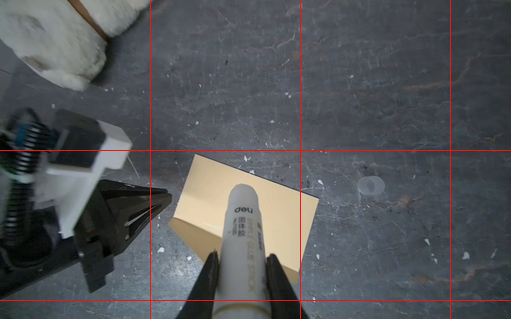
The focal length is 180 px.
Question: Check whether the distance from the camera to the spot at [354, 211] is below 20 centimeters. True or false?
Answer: False

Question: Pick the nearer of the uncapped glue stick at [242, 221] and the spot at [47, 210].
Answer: The uncapped glue stick at [242, 221]

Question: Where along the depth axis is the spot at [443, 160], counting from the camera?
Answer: 26.6 centimeters

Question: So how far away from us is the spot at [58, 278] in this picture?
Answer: 32.5 centimeters

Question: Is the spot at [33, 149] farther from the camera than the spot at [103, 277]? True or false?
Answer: False

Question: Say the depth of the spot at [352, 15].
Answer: 31.9 centimeters

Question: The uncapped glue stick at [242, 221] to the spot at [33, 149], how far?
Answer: 14.3 centimeters

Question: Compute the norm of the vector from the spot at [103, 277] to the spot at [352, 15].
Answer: 50.0 centimeters

